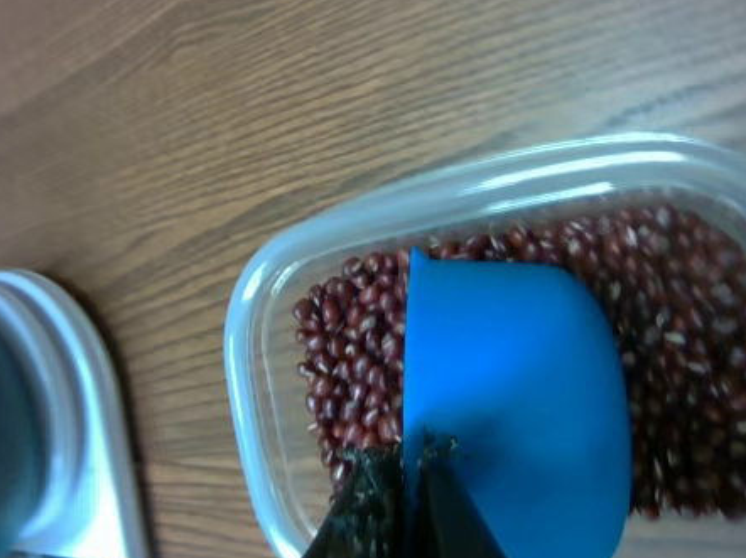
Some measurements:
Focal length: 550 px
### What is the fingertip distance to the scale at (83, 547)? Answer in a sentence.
Right now, the scale at (83, 547) is 28.6 cm from the gripper tips.

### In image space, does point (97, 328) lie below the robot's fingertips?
No.

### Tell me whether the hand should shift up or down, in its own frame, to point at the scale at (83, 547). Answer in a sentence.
To aim directly at the scale at (83, 547), the end effector must shift, in its own frame, down.

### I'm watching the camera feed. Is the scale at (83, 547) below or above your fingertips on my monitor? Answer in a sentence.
In the picture, the scale at (83, 547) is below the fingertips.

